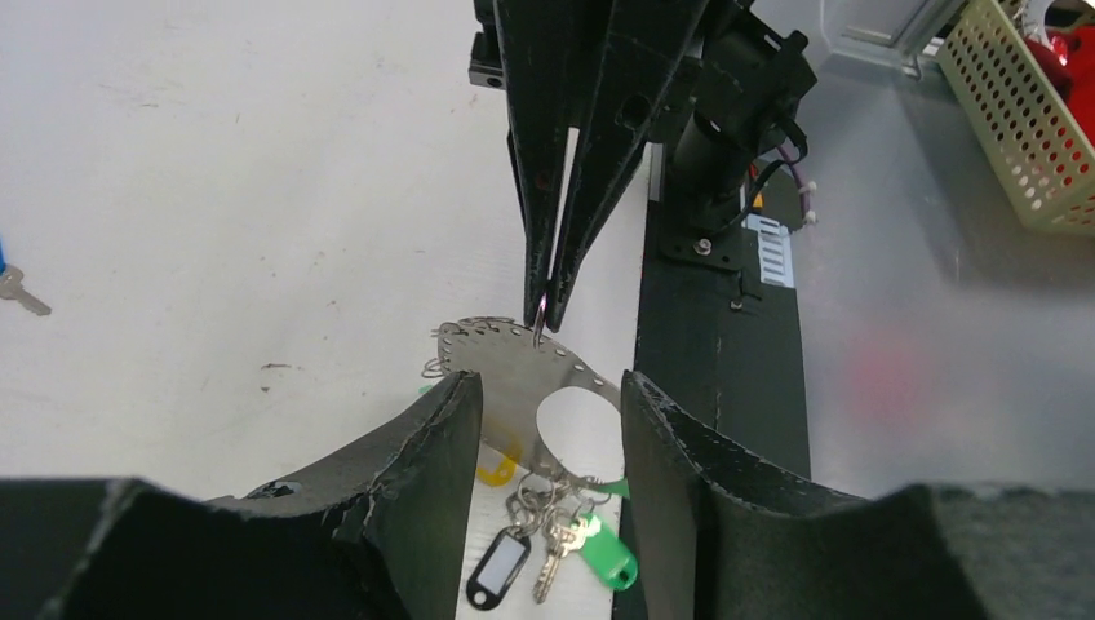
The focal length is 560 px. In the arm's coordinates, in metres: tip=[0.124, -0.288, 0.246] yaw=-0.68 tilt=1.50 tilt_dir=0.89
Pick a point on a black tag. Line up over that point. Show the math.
Black tag: at (496, 571)
Spot straight below the gripper: (526, 565)
Error right in the image ≈ -0.017 m
Error up in the image ≈ -0.005 m
Image right, in the arm's axes = (cos(yaw), sin(yaw)) = (cos(-0.68), sin(-0.68)) = (0.778, -0.629)
Image up, in the arm's axes = (-sin(yaw), cos(yaw)) = (0.629, 0.778)
Move = error right * image right + error up * image up = -0.017 * (0.778, -0.629) + (-0.005) * (0.629, 0.778) = (-0.016, 0.007) m
Target = tip + move = (0.124, -0.288) + (-0.016, 0.007) = (0.108, -0.281) m
Distance to move = sqrt((-0.016)^2 + 0.007^2) = 0.017 m
Lined up before moving (within 0.02 m)? 0.017 < 0.02, so yes
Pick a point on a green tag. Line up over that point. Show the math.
Green tag: at (610, 558)
Spot straight below the gripper: (526, 565)
Error right in the image ≈ 0.049 m
Error up in the image ≈ 0.005 m
Image right, in the arm's axes = (cos(yaw), sin(yaw)) = (cos(-0.68), sin(-0.68)) = (0.778, -0.629)
Image up, in the arm's axes = (-sin(yaw), cos(yaw)) = (0.629, 0.778)
Move = error right * image right + error up * image up = 0.049 * (0.778, -0.629) + 0.005 * (0.629, 0.778) = (0.041, -0.027) m
Target = tip + move = (0.124, -0.288) + (0.041, -0.027) = (0.165, -0.315) m
Distance to move = sqrt(0.041^2 + (-0.027)^2) = 0.049 m
Lined up before moving (within 0.02 m)? 0.049 >= 0.02, so no
